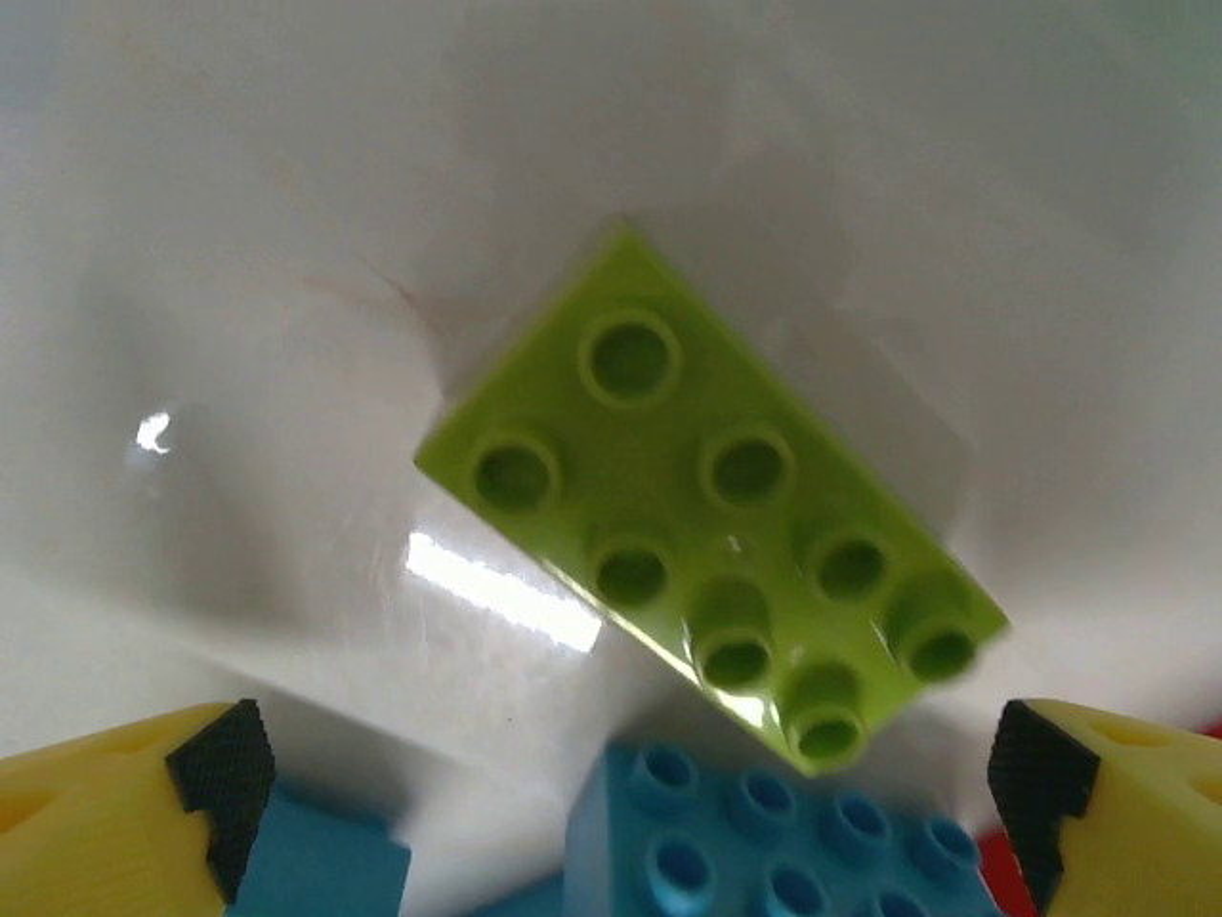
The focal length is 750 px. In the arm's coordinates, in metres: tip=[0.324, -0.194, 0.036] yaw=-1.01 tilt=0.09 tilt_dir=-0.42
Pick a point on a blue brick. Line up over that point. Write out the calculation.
Blue brick: at (673, 839)
Where the gripper would land: (614, 655)
Gap right in the image ≈ 0.006 m
Gap up in the image ≈ -0.015 m
Image right, in the arm's axes = (cos(yaw), sin(yaw)) = (cos(-1.01), sin(-1.01)) = (0.532, -0.847)
Image up, in the arm's axes = (-sin(yaw), cos(yaw)) = (0.847, 0.532)
Move = gap right × image right + gap up × image up = 0.006 × (0.532, -0.847) + (-0.015) × (0.847, 0.532) = (-0.010, -0.013) m
Goal = tip + move = (0.324, -0.194) + (-0.010, -0.013) = (0.314, -0.207) m
Length of the move = √((-0.010)² + (-0.013)²) = 0.016 m
Already lined up (within 0.02 m)? 0.016 < 0.02, so yes
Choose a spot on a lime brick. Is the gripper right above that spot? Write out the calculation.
Lime brick: at (631, 447)
Where the gripper would land: (614, 655)
Gap right in the image ≈ 0.001 m
Gap up in the image ≈ 0.041 m
Image right, in the arm's axes = (cos(yaw), sin(yaw)) = (cos(-1.01), sin(-1.01)) = (0.532, -0.847)
Image up, in the arm's axes = (-sin(yaw), cos(yaw)) = (0.847, 0.532)
Move = gap right × image right + gap up × image up = 0.001 × (0.532, -0.847) + 0.041 × (0.847, 0.532) = (0.035, 0.021) m
Goal = tip + move = (0.324, -0.194) + (0.035, 0.021) = (0.359, -0.173) m
Length of the move = √(0.035² + 0.021²) = 0.041 m
Lined up (within 0.02 m)? 0.041 ≥ 0.02, so no
